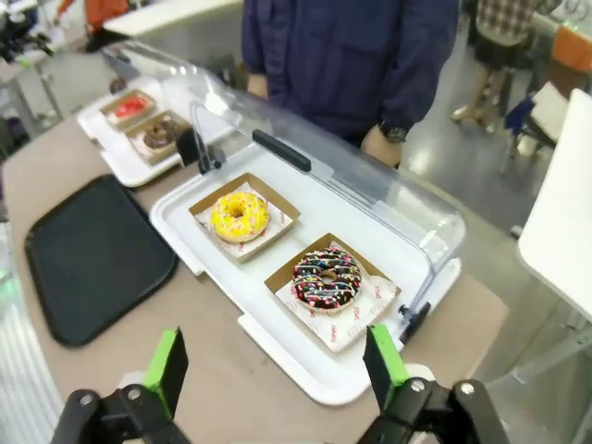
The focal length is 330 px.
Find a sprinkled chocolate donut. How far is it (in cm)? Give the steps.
Location: (327, 277)
Endpoints: (293, 278), (360, 278)
Apparent size = 360 - 293 = 67 px
Real size ~ 9.0 cm
Depth = focal length * real size / apparent size = 330 * 9.0 / 67 = 44.3 cm
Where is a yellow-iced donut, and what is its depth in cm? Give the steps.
Location: (239, 217)
Endpoints: (211, 217), (269, 217)
Apparent size = 269 - 211 = 58 px
Real size ~ 9.3 cm
Depth = focal length * real size / apparent size = 330 * 9.3 / 58 = 52.9 cm
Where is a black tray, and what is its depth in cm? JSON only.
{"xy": [97, 256], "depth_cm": 52.1}
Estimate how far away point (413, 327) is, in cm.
38.0
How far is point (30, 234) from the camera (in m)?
0.551
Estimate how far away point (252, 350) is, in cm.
42.4
